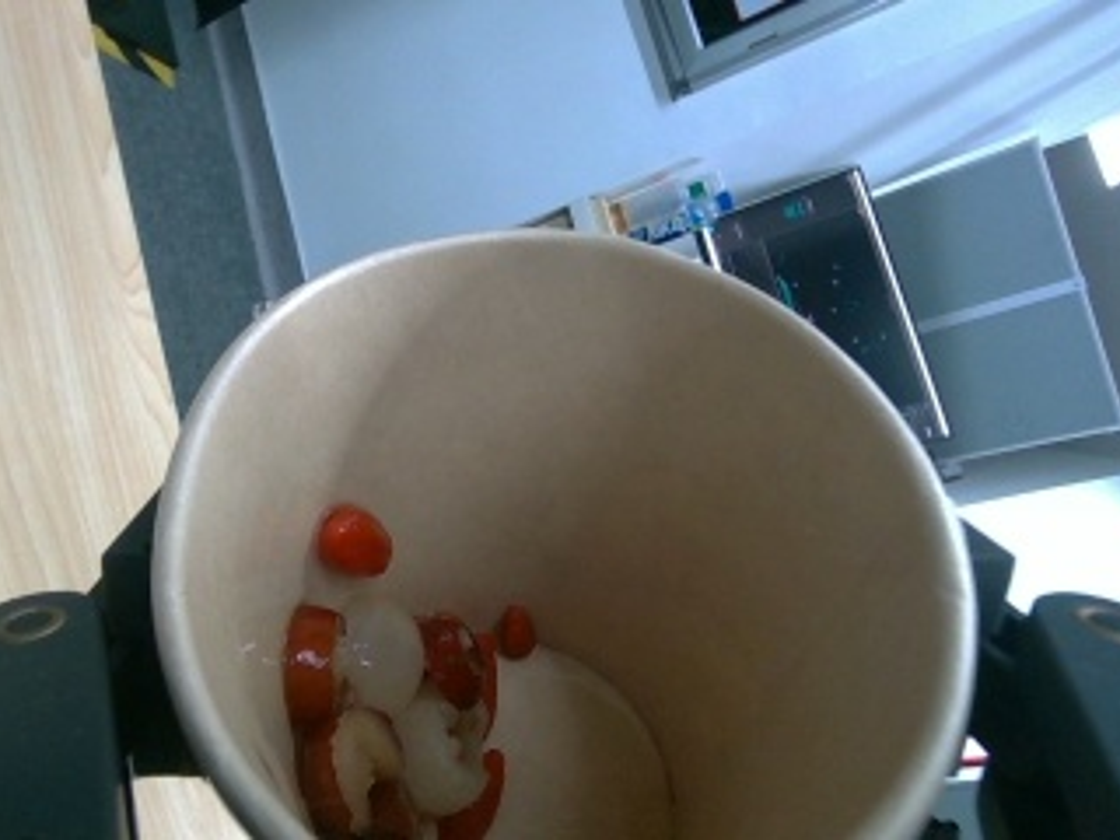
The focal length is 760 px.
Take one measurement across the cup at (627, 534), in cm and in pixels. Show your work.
Actual size ~ 7.3 cm
Opposite edges: (159, 531), (960, 537)
Size in pixels = sqrt((960 - 159)**2 + (537 - 531)**2) = 801 px
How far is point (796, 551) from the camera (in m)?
0.09
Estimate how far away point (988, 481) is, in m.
3.04
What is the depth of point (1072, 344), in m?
1.67
